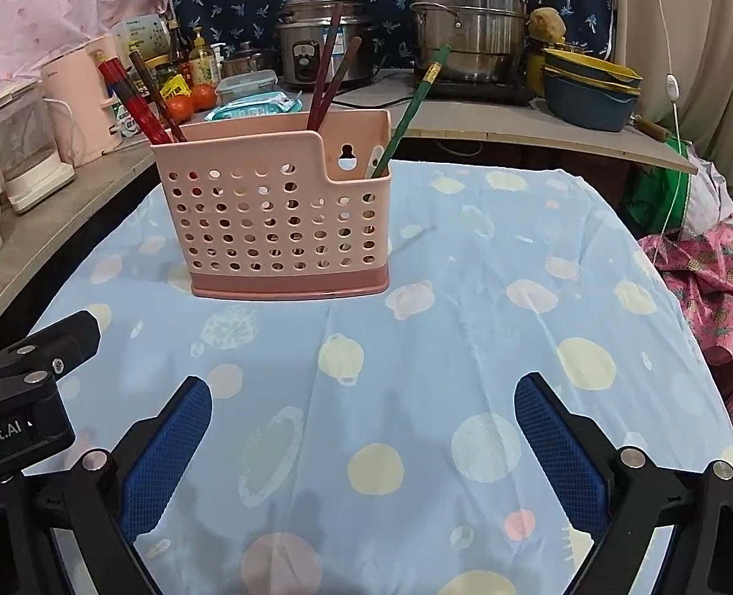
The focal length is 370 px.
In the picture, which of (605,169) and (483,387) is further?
(605,169)

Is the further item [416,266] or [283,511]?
[416,266]

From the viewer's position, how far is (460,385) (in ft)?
0.829

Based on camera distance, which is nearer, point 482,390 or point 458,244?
point 482,390

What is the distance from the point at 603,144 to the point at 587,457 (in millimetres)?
720

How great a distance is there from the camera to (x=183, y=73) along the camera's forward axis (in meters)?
0.867

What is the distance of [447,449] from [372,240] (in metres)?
0.169

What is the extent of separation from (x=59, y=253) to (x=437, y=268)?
503 millimetres

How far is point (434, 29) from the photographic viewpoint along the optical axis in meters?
0.652

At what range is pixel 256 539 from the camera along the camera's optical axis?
179 millimetres

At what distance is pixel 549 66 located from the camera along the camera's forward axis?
617 millimetres

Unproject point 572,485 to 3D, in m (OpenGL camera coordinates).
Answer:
(0.045, -0.042, -0.067)

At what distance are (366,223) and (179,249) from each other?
22.6cm

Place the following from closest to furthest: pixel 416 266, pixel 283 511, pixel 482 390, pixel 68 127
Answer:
pixel 283 511 < pixel 482 390 < pixel 416 266 < pixel 68 127

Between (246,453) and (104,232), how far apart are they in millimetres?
481

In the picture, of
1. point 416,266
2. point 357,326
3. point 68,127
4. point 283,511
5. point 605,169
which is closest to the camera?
point 283,511

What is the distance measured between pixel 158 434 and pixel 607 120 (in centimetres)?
86.2

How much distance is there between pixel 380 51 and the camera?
1.012 metres

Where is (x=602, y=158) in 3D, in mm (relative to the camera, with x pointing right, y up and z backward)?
(505, 289, -645)

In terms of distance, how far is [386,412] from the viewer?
0.242 metres

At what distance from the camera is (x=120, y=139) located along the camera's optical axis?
2.037ft

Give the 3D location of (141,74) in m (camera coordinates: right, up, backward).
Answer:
(-0.188, 0.183, -0.229)

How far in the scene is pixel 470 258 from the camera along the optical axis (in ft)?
1.175
